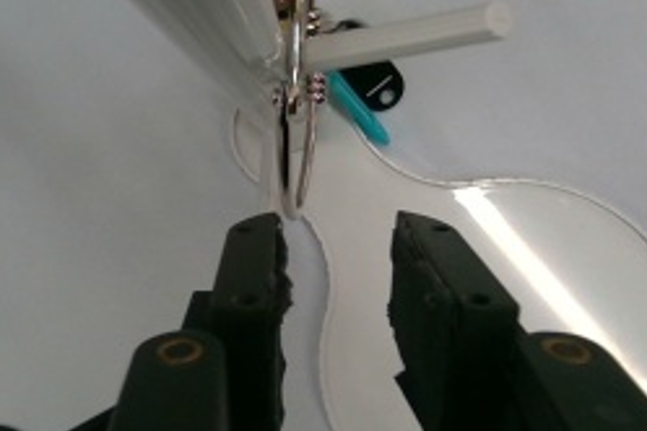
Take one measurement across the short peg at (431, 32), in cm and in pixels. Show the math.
Physical span: about 4.4 cm
Edge pixels: (305, 57), (509, 18)
Span in the image = sqrt((509 - 305)^2 + (57 - 18)^2) = 208 px
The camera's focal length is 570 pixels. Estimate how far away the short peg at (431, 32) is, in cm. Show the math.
Distance = focal length * physical span / span in the image = 570 * 4.4 / 208 = 12.1 cm
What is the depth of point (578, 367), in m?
0.069
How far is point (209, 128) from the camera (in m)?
0.277
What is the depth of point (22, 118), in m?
0.286
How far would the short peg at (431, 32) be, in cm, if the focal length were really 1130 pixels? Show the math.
Distance = focal length * physical span / span in the image = 1130 * 4.4 / 208 = 23.9 cm
